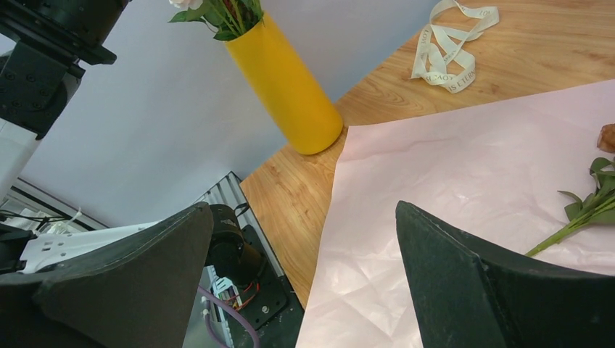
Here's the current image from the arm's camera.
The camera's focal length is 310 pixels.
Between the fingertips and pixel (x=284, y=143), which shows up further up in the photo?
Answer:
pixel (x=284, y=143)
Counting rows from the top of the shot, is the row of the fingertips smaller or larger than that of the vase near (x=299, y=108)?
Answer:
larger
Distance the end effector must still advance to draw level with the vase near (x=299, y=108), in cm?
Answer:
37.7
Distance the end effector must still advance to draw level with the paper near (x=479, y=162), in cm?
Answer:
21.4
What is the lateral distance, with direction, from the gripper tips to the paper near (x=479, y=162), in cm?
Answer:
25.7 right
